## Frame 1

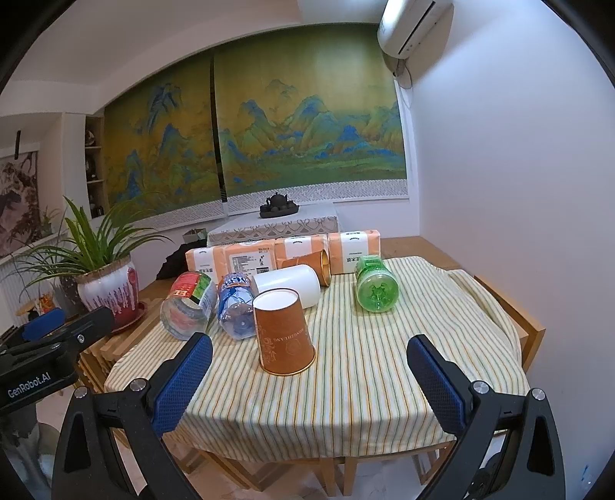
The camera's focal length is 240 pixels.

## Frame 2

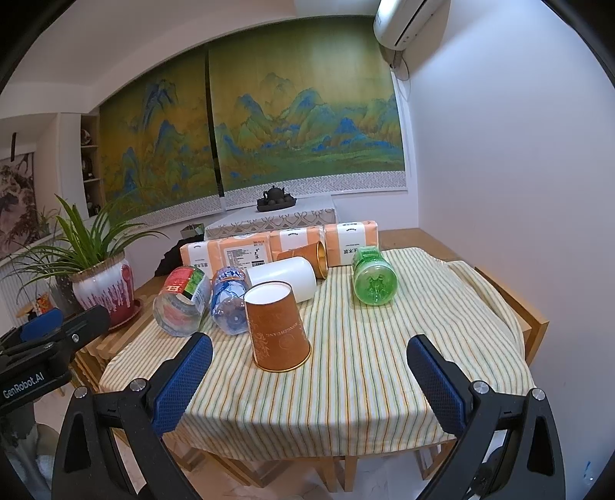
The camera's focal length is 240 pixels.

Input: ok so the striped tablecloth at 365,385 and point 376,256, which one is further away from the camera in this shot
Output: It would be point 376,256.
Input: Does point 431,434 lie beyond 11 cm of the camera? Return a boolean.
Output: true
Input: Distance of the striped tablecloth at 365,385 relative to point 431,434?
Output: Best guess: 9.4 cm.
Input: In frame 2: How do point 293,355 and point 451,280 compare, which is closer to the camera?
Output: Point 293,355.
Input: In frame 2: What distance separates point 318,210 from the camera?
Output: 113.0 cm from the camera.
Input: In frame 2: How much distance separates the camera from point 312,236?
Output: 47.6 cm or so.
